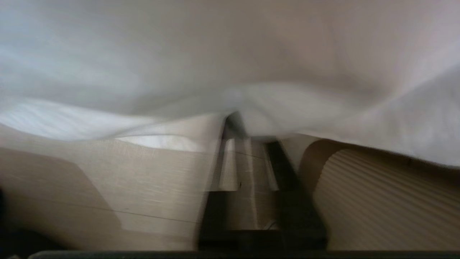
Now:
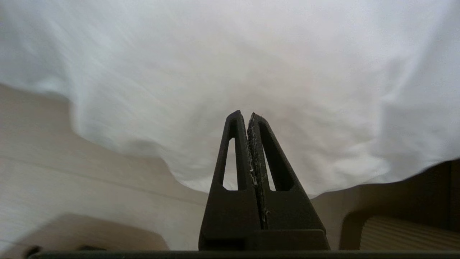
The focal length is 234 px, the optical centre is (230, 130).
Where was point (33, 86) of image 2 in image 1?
out of view
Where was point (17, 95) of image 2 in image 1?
out of view
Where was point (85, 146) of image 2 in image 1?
out of view
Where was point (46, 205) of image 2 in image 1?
out of view
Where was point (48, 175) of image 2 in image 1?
out of view
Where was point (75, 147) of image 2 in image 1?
out of view
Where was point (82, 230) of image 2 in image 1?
out of view
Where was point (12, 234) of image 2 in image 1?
out of view
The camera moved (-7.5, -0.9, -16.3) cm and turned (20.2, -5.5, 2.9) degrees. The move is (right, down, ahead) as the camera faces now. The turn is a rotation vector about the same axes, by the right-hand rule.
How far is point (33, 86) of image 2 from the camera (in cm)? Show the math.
In image 1: out of view, so can't triangulate
Estimated depth ~ 38.4 cm
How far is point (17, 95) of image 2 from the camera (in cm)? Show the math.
In image 1: out of view, so can't triangulate
Estimated depth ~ 64.9 cm
